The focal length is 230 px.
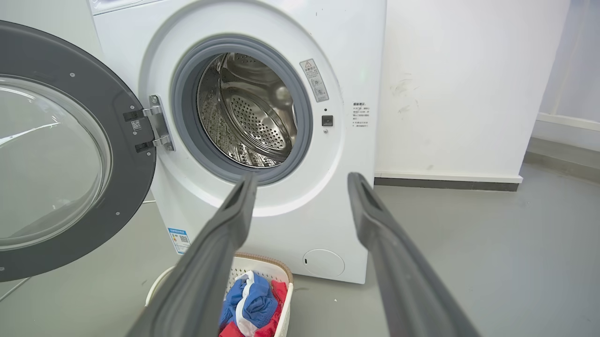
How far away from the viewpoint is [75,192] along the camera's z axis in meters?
0.451

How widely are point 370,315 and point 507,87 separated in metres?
0.943

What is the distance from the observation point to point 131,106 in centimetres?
49.8

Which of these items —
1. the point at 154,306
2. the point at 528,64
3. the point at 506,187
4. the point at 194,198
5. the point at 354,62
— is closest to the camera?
the point at 154,306

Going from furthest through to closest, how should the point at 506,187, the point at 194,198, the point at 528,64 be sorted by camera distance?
1. the point at 506,187
2. the point at 528,64
3. the point at 194,198

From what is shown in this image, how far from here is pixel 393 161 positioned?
107.1 cm

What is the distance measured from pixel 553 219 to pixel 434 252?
1.714 ft

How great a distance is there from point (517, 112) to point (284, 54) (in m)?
0.982

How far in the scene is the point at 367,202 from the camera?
0.288 feet

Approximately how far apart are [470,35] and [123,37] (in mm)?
1056

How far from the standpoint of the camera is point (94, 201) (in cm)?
47.8

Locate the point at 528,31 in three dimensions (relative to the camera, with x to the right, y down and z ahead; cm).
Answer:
(79.5, -46.0, 75.1)

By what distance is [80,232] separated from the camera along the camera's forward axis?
475 millimetres

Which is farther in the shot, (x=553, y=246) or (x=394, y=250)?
(x=553, y=246)

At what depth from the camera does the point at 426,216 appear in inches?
35.67

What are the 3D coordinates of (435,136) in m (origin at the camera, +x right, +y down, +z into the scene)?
(0.588, -0.121, 0.981)

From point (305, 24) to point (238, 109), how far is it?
57.7 cm

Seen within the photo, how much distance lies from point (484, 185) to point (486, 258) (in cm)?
45.1

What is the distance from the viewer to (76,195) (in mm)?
454

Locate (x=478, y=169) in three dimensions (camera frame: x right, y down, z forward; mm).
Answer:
(790, 21, 995)

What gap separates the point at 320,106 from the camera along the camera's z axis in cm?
45.9

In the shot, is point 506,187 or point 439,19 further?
point 506,187

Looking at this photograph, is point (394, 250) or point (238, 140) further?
point (238, 140)
